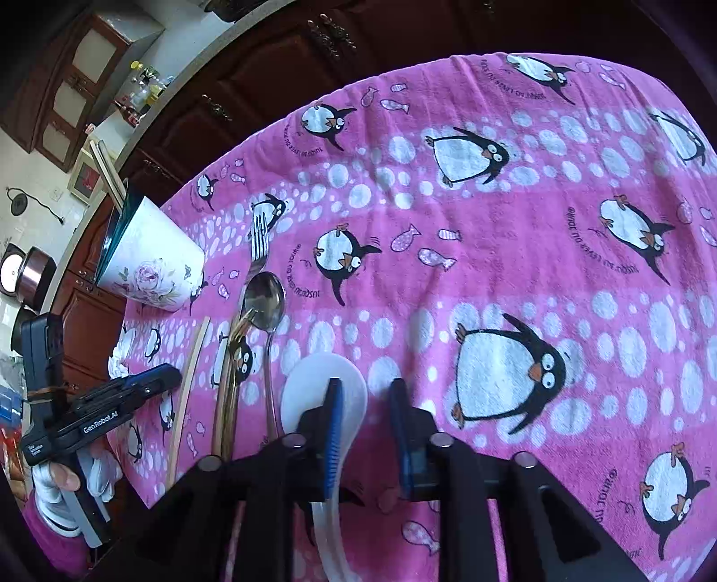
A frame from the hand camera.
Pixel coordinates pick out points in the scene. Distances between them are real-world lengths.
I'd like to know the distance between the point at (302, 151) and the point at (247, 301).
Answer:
148 millimetres
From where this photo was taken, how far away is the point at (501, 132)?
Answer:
141 millimetres
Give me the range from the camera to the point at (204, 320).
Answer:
235 millimetres
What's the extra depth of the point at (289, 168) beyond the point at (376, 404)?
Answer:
102 millimetres
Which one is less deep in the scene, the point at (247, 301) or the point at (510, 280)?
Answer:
The point at (510, 280)
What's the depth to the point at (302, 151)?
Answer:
220 millimetres
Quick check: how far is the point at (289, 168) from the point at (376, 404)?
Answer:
226 millimetres
